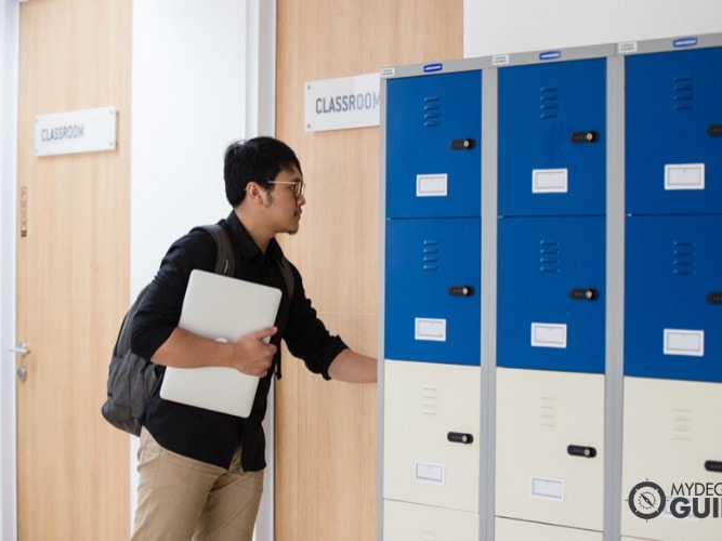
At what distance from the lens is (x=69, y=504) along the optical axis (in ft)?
12.3

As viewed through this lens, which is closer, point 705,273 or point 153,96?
point 705,273

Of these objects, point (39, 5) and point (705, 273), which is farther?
point (39, 5)

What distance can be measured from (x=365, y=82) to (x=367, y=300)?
2.87 feet

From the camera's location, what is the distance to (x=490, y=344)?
2.13 meters

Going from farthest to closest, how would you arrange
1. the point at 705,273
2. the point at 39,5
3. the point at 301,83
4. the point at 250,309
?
the point at 39,5, the point at 301,83, the point at 250,309, the point at 705,273

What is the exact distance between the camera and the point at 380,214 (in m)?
2.30

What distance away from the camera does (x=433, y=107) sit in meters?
2.22

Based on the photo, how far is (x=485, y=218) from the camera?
7.00 ft

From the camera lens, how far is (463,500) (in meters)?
2.18

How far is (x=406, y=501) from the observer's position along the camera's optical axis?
2.27 meters

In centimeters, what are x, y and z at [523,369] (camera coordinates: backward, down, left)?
(-209, 29, -48)

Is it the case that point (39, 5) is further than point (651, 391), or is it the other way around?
point (39, 5)

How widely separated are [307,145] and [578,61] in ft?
4.26

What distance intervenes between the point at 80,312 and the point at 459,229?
2.35m

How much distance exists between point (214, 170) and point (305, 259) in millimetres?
560

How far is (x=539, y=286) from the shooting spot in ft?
6.80

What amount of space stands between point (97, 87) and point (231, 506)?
2.29m

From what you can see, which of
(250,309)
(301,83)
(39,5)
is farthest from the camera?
(39,5)

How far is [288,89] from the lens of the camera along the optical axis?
10.1ft

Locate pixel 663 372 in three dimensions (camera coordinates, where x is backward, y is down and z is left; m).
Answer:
(-1.95, 0.28, -0.82)

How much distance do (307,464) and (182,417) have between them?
896mm

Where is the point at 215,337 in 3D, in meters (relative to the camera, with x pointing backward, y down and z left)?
(-2.27, 0.21, 0.46)
